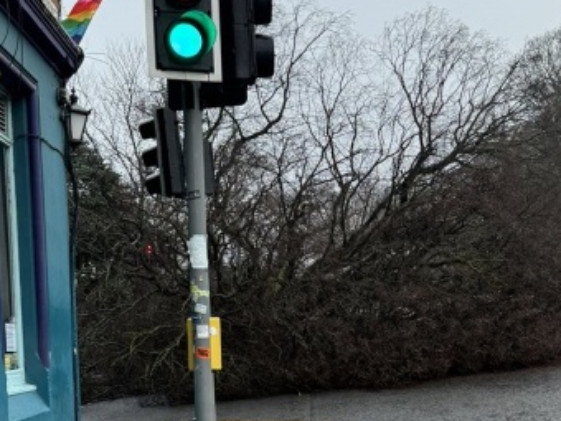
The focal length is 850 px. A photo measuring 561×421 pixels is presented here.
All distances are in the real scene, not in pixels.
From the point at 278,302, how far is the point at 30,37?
29.1ft

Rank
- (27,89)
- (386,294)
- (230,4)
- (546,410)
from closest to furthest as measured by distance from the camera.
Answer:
(230,4) → (27,89) → (546,410) → (386,294)

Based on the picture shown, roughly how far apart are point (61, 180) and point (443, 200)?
980 cm

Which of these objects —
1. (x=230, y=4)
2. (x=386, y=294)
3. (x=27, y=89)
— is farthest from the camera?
(x=386, y=294)

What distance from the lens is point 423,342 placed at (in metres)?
15.9

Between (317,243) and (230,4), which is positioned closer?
(230,4)

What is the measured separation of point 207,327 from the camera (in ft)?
19.5

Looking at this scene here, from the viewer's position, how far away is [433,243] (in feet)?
55.3

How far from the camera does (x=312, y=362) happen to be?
16030mm

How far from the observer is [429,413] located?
39.4ft

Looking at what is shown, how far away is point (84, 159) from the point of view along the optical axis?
55.6 ft

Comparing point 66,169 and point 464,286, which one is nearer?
point 66,169

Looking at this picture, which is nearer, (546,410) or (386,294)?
(546,410)

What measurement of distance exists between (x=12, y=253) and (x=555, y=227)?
1246 centimetres

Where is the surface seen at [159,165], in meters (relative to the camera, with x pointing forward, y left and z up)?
(6.14, 0.85, 0.31)

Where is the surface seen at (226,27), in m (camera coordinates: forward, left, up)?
(5.96, 0.36, 1.26)

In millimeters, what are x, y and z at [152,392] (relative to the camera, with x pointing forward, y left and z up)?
(16924, 2486, -3557)

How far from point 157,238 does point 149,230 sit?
219 mm

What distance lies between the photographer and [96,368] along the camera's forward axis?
17.2 m

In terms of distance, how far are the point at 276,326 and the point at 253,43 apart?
34.3ft

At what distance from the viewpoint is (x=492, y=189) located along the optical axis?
55.3 feet

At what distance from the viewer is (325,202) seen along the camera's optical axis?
17168 millimetres

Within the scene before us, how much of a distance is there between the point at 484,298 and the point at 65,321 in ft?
33.3
